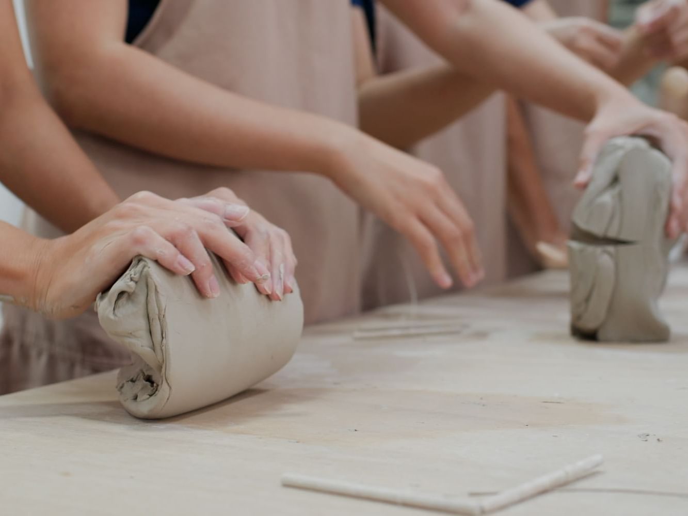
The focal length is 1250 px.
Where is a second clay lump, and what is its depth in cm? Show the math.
Pixel: (622, 245)
Edge pixels: (612, 340), (632, 138)
Apparent size = √((632 − 612)² + (340 − 138)²) = 203 px
Actual size ≈ 19.4 cm
Distance from the camera = focal length × actual size ÷ apparent size = 1250 × 19.4 ÷ 203 = 119.5 cm
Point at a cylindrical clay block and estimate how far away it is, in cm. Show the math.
Pixel: (194, 338)
Edge pixels: (112, 338), (300, 336)
Apparent size = √((300 − 112)² + (338 − 336)²) = 188 px
Actual size ≈ 14.2 cm
Distance from the camera = focal length × actual size ÷ apparent size = 1250 × 14.2 ÷ 188 = 94.4 cm
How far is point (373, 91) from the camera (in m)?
1.607
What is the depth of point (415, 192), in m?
1.261
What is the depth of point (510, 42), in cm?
141.7
